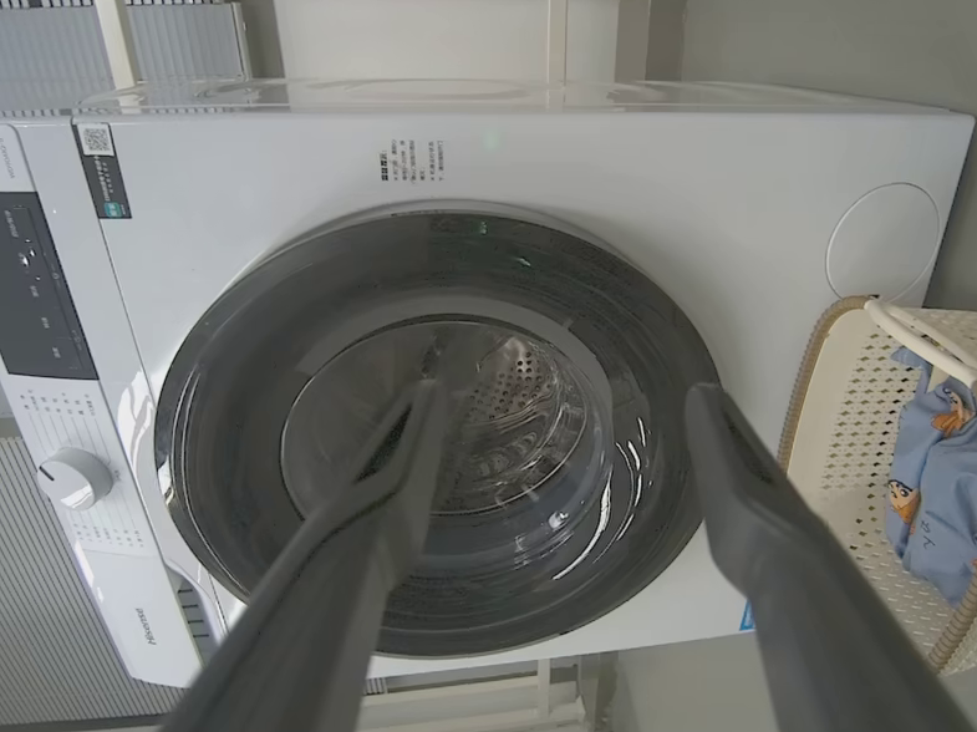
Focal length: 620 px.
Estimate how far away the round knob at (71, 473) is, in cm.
52.0
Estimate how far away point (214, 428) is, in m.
0.481
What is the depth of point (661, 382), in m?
0.502
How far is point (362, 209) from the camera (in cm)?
45.4
